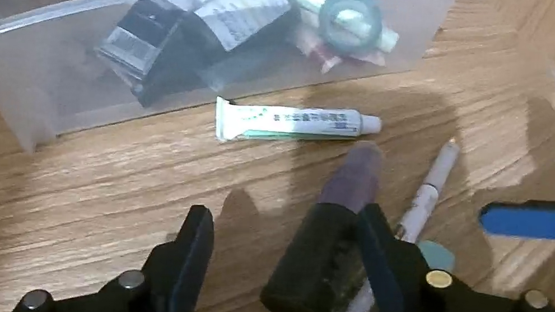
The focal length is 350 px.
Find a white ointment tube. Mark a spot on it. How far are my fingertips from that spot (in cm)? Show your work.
Where the fingertips would meet: pixel (285, 216), depth: about 13.1 cm
White ointment tube: pixel (292, 123), depth: about 16.9 cm
Ahead = object depth - fingertip depth = 16.9 - 13.1 = 3.8 cm
Right of the fingertips: about 0.4 cm
Down from the fingertips: about -3.6 cm
Straight-line distance = sqrt(ahead^2 + right^2 + down^2) = sqrt(3.8^2 + 0.4^2 + (-3.6)^2) = 5.2 cm
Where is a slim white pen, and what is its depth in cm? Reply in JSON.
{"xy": [421, 207], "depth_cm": 15.1}
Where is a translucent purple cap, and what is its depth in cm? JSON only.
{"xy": [351, 178], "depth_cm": 14.4}
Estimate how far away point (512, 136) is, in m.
0.214
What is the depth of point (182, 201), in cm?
14.4
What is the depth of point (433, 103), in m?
0.217
